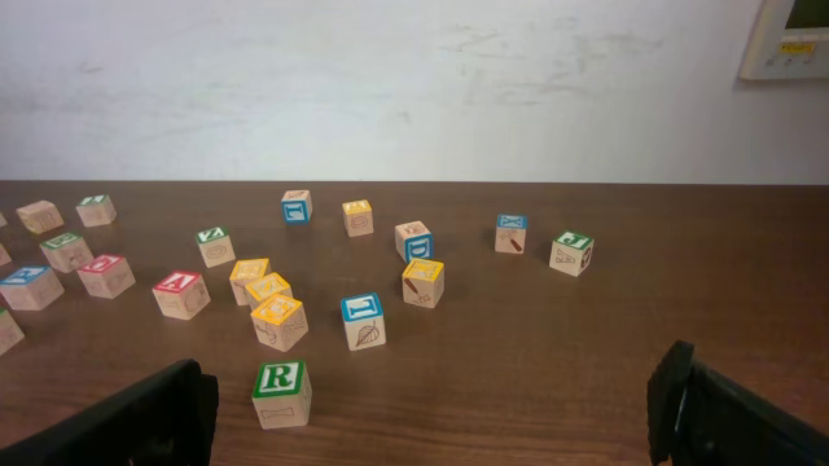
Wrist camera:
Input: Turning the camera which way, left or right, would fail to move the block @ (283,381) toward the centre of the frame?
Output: Right.
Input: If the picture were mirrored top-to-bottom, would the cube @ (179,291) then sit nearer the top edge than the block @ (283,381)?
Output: No.
